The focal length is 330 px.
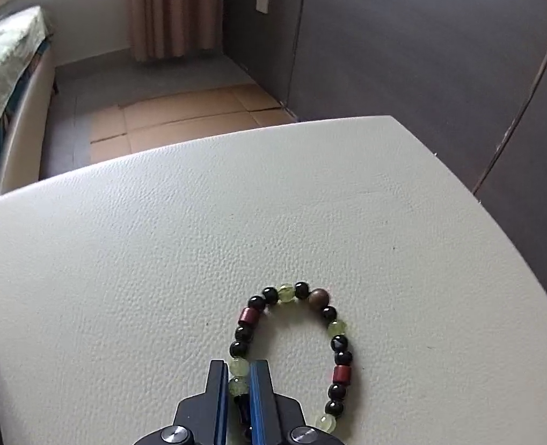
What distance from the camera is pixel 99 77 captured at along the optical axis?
130.8 centimetres

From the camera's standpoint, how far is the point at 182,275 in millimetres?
148

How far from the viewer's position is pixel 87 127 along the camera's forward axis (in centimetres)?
102.3

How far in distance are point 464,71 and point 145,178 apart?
0.615m

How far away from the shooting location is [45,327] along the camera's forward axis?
118 millimetres

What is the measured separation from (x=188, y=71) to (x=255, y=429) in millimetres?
1547

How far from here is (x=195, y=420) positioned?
7.5 cm

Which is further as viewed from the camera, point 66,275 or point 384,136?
point 384,136

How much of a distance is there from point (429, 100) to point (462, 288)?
587 mm

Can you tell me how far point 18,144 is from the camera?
1.800 feet

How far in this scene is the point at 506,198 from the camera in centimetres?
50.1

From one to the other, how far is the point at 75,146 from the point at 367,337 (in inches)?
43.30

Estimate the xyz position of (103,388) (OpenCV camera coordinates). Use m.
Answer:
(-0.068, 0.064, 0.107)

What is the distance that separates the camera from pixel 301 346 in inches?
5.22

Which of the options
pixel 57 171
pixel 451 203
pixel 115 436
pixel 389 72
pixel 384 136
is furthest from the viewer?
pixel 57 171

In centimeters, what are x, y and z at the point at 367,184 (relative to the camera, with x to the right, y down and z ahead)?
(6.2, -2.7, 21.2)

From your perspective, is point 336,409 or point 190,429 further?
point 336,409

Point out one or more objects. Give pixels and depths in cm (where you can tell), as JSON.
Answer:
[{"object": "white table", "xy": [137, 255], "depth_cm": 15.2}, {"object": "dark wall", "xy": [449, 19]}]
